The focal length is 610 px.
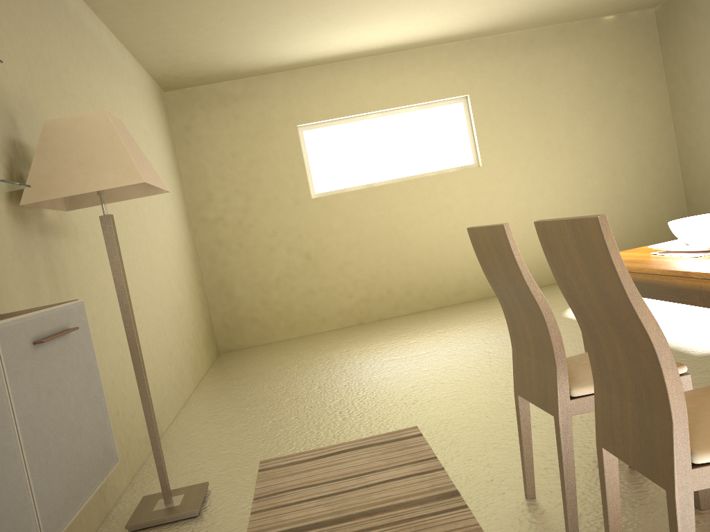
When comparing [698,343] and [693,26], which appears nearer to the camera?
[698,343]

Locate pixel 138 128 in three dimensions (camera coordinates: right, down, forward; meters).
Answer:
(-1.81, -1.15, 5.14)

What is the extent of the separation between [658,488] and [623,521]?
257 mm

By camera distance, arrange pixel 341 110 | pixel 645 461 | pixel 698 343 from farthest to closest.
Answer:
pixel 341 110
pixel 698 343
pixel 645 461

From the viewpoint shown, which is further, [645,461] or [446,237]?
[446,237]

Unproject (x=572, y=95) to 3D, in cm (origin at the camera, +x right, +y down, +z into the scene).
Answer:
(256, -202, 725)

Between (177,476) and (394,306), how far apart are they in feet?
13.9

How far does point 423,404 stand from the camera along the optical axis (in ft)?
11.9

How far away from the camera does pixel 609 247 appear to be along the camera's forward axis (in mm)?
1288

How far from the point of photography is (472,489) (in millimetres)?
2410

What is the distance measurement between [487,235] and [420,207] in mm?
5148

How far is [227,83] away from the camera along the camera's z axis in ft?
22.6

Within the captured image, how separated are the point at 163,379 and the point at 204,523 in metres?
1.92

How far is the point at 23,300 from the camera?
2458 millimetres

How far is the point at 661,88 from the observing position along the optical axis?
735 cm

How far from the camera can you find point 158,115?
6.17 metres

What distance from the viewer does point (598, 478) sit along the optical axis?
7.55 ft

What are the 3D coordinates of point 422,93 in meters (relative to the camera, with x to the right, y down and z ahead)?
(0.78, -1.99, 7.08)

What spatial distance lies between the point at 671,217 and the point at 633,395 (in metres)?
6.80

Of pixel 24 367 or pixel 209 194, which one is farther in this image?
pixel 209 194

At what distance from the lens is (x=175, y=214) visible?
6001 mm

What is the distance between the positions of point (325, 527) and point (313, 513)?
0.15 m

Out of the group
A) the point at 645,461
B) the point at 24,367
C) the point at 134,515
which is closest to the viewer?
the point at 645,461
